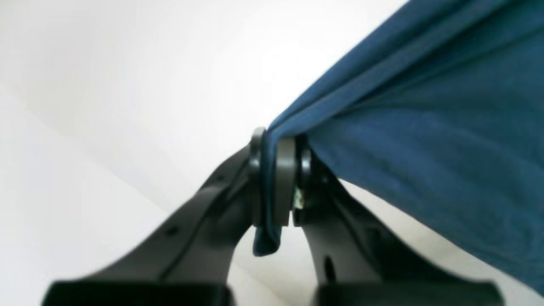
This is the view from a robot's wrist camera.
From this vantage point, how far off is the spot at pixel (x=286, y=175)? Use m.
Its depth is about 0.090 metres.
